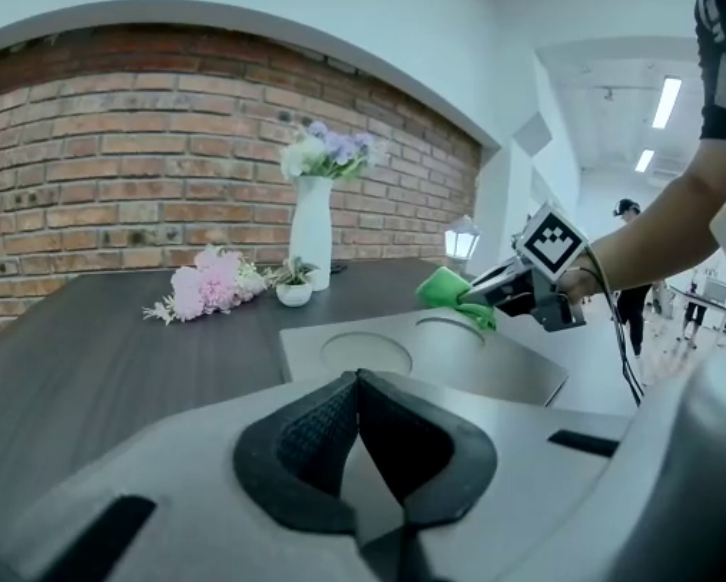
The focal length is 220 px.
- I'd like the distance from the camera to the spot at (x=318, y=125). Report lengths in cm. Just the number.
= 36.9
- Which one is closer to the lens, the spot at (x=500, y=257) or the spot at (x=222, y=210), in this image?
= spot at (x=222, y=210)
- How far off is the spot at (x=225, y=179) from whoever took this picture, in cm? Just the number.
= 46.1
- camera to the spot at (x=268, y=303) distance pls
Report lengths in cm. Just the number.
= 37.0
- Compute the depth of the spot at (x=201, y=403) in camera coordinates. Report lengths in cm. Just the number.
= 15.7
